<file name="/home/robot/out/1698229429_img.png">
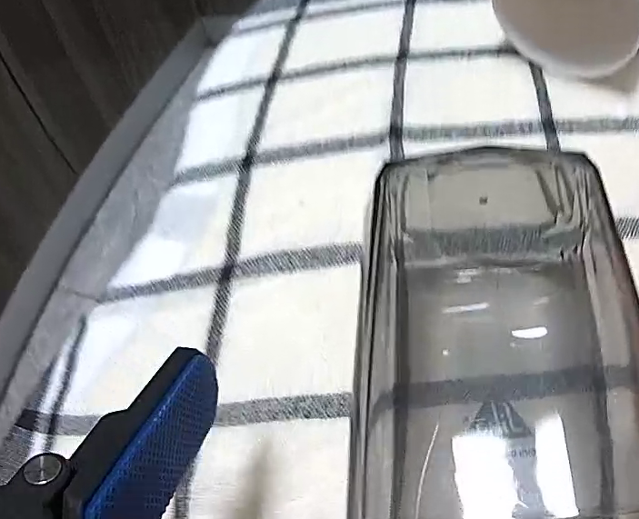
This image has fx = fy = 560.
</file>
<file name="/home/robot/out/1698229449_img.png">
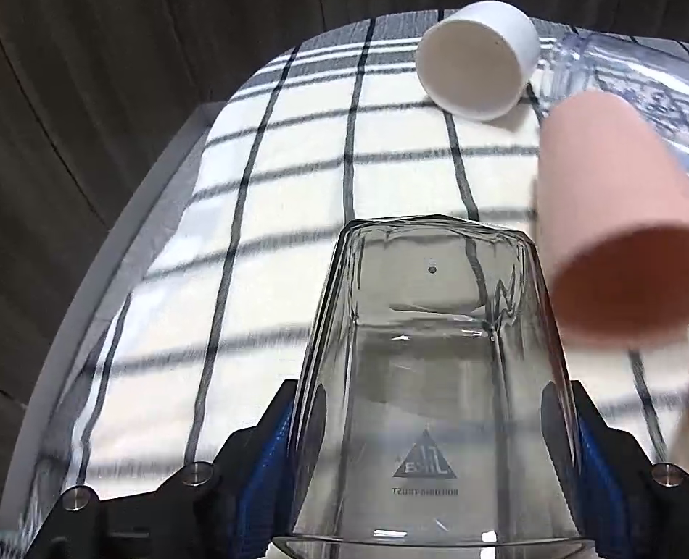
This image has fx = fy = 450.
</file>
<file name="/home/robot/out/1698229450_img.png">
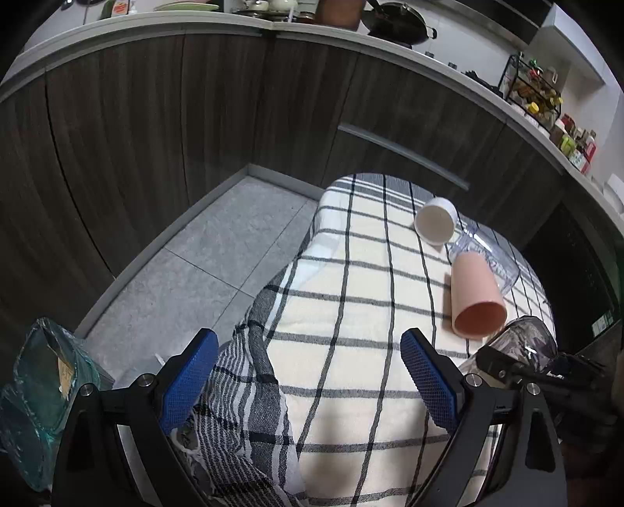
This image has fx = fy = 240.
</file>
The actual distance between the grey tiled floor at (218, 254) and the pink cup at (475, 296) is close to 0.85 m.
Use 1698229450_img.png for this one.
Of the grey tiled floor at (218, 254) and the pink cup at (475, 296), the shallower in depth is the pink cup.
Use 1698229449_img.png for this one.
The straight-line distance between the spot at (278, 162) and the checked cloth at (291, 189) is 0.03 m.
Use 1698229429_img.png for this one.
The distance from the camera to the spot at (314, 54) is 0.27 m.
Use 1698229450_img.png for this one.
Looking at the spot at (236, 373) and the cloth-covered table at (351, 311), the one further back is the cloth-covered table at (351, 311).
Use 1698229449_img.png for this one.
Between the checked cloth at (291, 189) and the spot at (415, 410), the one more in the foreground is the spot at (415, 410).
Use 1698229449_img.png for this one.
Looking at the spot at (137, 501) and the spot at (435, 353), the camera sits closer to the spot at (137, 501).
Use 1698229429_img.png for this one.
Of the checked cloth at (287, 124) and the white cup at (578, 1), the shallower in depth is the white cup.
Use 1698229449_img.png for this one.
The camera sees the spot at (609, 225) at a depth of 0.12 m.
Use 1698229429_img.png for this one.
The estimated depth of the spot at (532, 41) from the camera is 0.22 m.
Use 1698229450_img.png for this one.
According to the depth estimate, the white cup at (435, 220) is 0.34 m from the camera.
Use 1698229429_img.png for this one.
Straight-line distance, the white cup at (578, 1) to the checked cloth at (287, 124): 0.13 m.
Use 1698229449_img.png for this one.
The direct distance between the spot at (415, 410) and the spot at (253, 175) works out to 0.20 m.
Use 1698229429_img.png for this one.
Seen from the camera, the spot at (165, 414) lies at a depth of 0.10 m.
